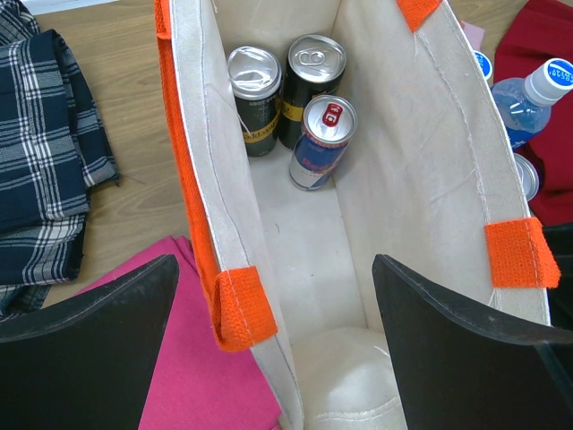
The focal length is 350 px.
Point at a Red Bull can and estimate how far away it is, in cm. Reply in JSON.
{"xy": [329, 118], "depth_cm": 32.7}
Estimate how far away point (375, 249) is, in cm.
36.9
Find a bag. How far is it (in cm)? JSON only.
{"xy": [426, 179], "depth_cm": 27.1}
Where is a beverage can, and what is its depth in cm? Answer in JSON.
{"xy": [255, 73], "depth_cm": 31.3}
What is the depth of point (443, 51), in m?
0.227
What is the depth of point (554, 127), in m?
0.473
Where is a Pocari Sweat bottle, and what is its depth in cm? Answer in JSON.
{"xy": [524, 100], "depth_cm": 29.8}
